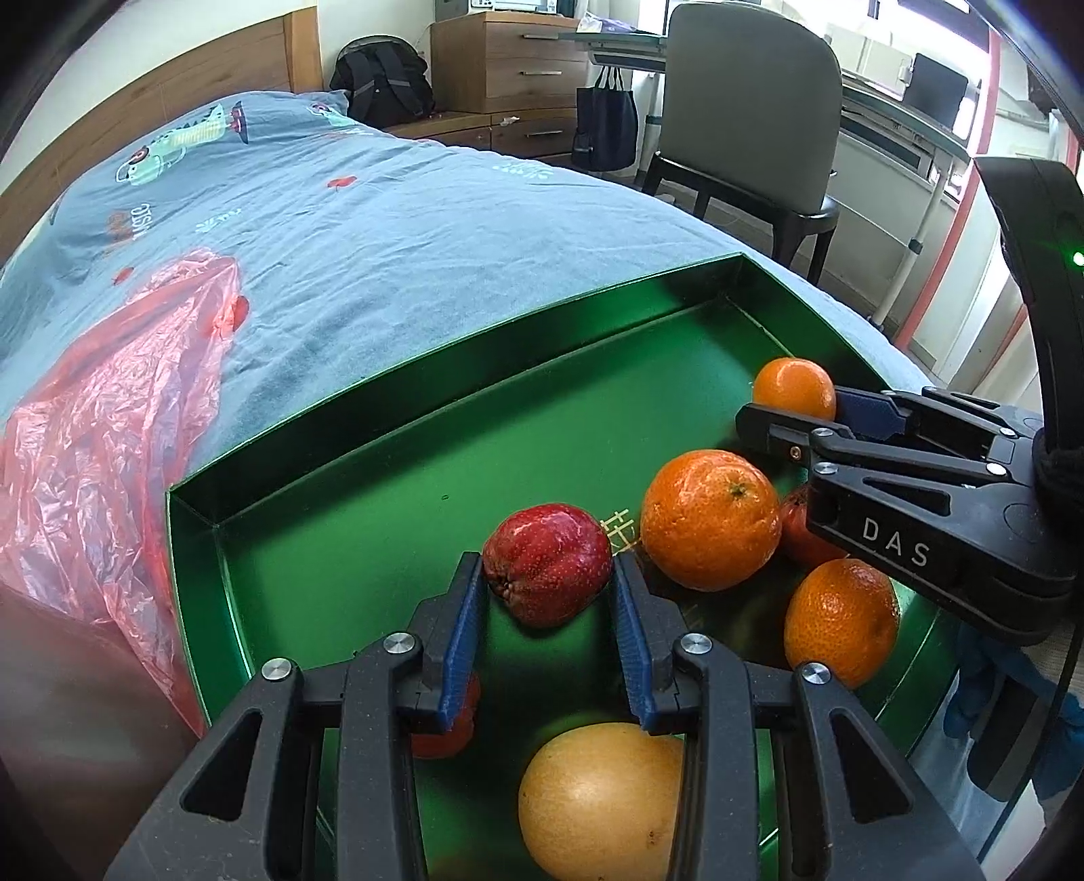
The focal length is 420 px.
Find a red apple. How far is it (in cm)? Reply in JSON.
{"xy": [549, 572], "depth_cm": 10.1}
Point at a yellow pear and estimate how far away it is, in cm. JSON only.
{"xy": [600, 800], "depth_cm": 6.5}
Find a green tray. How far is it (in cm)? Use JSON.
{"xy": [407, 421], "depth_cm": 16.2}
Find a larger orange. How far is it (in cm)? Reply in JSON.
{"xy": [711, 519], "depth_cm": 10.6}
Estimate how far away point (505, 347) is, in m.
0.17
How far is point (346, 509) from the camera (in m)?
0.14
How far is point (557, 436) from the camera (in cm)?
16.4
